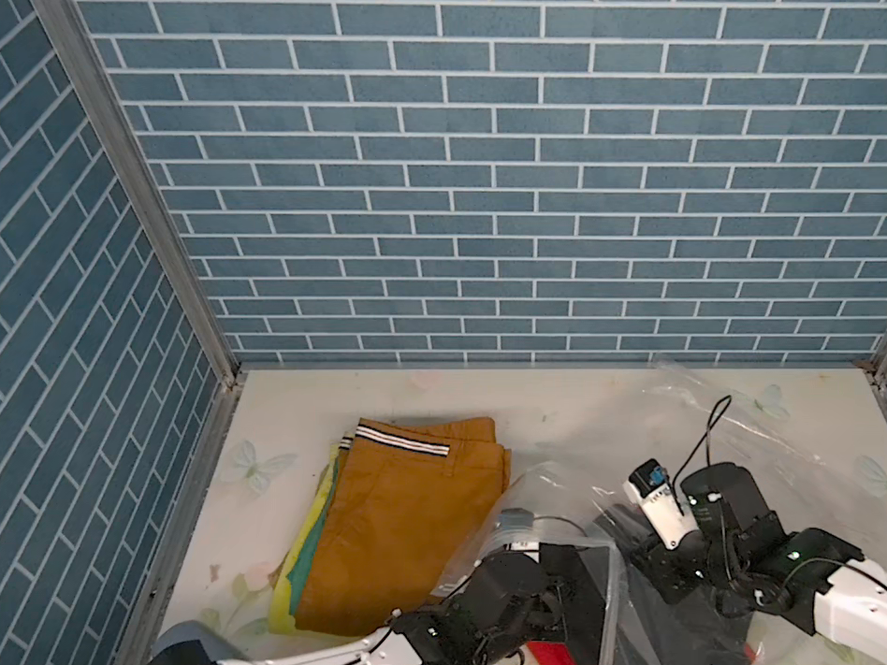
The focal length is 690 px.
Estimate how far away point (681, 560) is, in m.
0.728
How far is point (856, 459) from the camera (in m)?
1.109
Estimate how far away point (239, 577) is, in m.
0.967
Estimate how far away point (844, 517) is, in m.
1.036
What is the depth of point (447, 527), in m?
0.916
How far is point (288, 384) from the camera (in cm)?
121.2
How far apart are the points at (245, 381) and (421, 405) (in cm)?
32.3
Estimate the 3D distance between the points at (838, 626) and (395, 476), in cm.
57.9
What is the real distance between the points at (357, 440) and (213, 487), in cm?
28.8
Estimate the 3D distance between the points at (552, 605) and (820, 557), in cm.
24.1
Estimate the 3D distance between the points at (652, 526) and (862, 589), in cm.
23.6
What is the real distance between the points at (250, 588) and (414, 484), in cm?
27.9
